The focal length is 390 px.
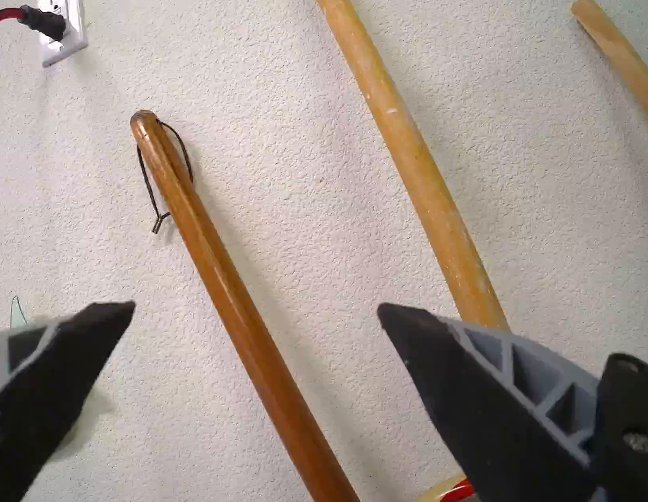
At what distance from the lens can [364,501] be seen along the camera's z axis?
1.189 feet

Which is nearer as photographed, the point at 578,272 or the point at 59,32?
the point at 578,272

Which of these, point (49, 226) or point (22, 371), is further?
point (49, 226)

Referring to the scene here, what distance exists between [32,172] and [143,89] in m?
0.174

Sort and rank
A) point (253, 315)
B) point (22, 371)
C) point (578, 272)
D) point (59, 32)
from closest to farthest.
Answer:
point (22, 371) → point (253, 315) → point (578, 272) → point (59, 32)

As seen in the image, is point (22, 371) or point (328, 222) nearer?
point (22, 371)

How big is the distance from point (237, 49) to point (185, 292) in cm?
25.2

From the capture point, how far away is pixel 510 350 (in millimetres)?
85

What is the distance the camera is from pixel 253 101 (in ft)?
1.182

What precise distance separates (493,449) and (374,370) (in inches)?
11.43

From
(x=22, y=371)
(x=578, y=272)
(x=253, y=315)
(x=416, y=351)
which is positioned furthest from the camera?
(x=578, y=272)

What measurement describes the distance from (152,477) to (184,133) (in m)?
0.364

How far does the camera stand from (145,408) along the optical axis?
0.381m

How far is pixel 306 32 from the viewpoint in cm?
35.4

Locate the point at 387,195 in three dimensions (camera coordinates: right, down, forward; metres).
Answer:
(0.058, -0.048, 0.353)

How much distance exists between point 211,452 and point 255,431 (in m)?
0.053

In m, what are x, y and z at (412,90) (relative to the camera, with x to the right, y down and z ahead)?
(0.084, -0.144, 0.348)

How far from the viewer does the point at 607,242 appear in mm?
337

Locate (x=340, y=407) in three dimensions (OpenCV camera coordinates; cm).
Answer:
(1.7, 14.3, 36.3)

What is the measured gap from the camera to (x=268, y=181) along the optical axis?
36.2cm

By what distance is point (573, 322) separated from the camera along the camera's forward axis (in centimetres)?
34.2

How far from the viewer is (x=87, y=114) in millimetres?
378

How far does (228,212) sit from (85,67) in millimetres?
250
